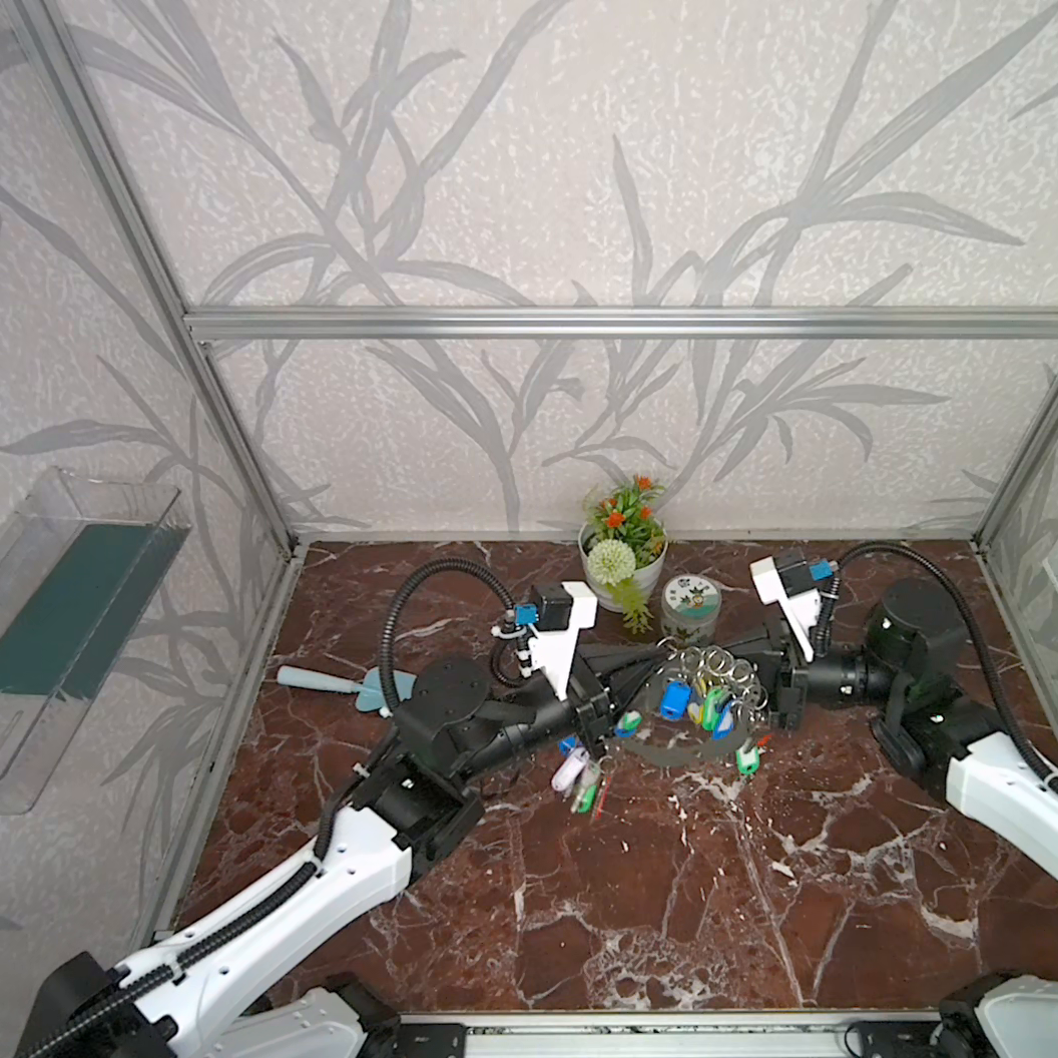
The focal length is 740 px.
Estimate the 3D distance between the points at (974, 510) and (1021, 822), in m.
0.852
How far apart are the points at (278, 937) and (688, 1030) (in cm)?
49.7
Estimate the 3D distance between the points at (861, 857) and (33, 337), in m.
1.068
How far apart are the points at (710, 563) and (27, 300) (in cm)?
92.0
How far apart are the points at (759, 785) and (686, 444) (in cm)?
53.2
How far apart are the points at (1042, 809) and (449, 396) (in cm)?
89.5
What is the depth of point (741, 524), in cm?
127.8
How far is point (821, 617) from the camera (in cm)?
63.3
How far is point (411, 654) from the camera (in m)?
1.093
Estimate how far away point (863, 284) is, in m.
0.962
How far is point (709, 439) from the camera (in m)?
1.144
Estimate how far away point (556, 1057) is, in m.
0.763
